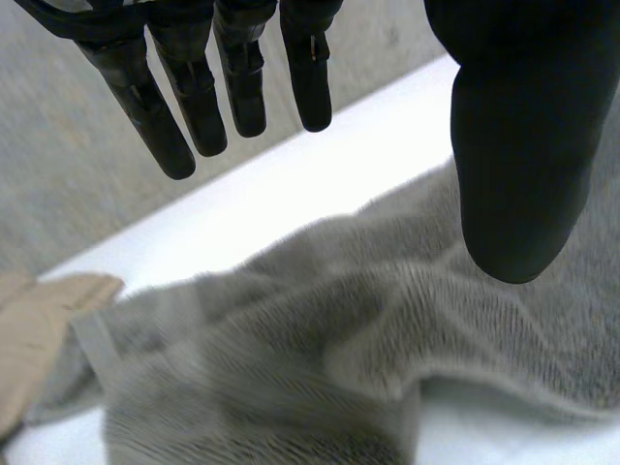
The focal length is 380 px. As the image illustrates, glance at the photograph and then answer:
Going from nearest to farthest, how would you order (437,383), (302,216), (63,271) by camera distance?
1. (437,383)
2. (302,216)
3. (63,271)

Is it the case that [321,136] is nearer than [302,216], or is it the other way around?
[302,216]

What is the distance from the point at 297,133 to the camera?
64.2 centimetres

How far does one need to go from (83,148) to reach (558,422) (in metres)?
0.592

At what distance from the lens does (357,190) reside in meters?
0.403

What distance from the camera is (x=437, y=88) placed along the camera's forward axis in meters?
0.562

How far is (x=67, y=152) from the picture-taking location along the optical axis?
51.8 centimetres

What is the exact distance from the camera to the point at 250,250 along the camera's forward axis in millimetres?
386

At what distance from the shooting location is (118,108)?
0.524 meters

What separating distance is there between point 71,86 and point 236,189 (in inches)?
9.83

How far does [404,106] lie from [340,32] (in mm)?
173

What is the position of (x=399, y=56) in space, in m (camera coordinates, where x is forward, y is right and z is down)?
(0.668, 0.157, -0.317)

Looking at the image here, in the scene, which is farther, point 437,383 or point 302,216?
point 302,216

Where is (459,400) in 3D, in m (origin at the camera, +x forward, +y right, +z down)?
(0.186, 0.073, 0.081)

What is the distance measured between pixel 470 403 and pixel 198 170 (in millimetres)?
523

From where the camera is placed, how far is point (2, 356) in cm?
32.6

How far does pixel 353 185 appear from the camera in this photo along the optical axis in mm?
415

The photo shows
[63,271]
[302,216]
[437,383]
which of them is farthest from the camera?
[63,271]

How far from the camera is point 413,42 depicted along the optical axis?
66.8 centimetres

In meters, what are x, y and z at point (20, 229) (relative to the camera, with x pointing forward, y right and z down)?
(0.530, -0.408, -0.009)

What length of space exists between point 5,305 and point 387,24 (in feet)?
2.190

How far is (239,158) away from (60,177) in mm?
255

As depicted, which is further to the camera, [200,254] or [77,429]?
[200,254]
